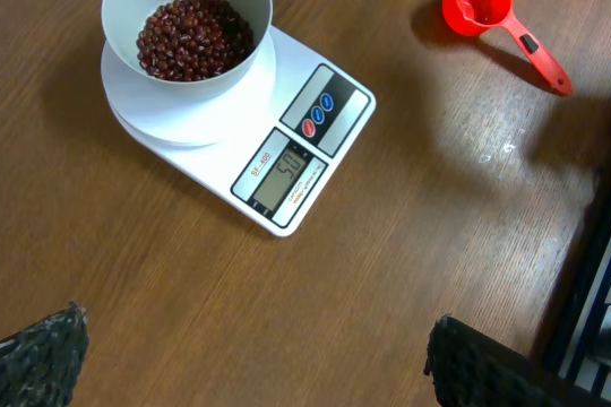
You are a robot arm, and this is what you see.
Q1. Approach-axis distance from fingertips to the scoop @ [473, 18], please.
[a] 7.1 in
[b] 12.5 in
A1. b

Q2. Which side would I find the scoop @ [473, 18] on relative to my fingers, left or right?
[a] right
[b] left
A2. a

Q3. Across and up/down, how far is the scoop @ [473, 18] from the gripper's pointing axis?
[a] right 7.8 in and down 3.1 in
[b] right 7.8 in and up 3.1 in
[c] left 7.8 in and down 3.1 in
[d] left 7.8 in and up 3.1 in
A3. b

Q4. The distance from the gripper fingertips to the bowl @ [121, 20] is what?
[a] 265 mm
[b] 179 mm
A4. a

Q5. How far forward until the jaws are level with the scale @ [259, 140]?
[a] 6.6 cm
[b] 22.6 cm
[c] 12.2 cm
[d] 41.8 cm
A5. b

